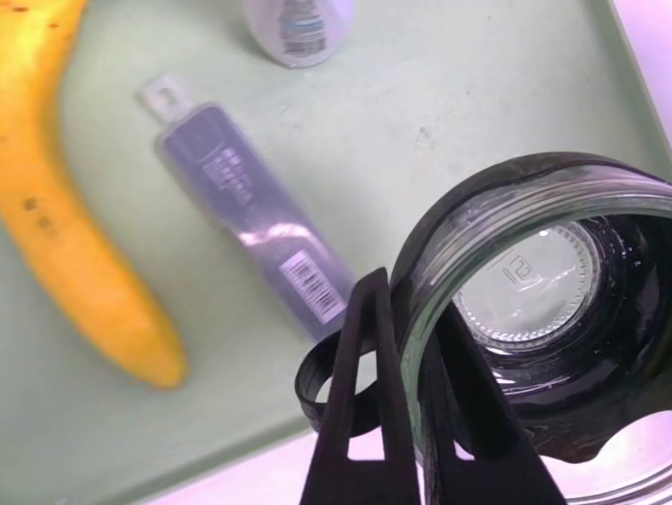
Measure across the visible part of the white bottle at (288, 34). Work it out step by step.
True size: about 4.3 cm
Endpoints: (253, 34), (346, 34)
Apparent size = 346 - 253 = 93 px
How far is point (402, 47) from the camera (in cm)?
27.4
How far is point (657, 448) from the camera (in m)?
0.129
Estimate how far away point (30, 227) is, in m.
0.228
